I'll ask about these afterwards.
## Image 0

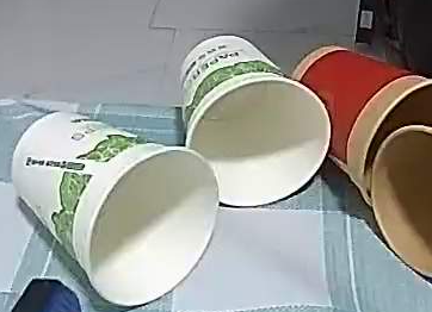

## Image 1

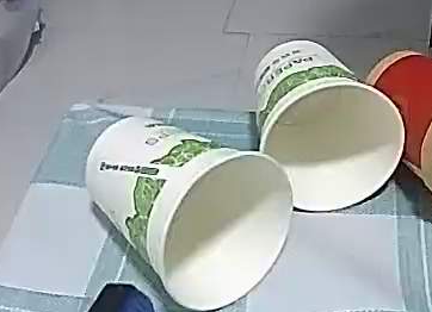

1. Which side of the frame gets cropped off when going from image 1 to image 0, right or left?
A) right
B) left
B
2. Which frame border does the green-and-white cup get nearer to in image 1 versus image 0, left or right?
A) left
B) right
B
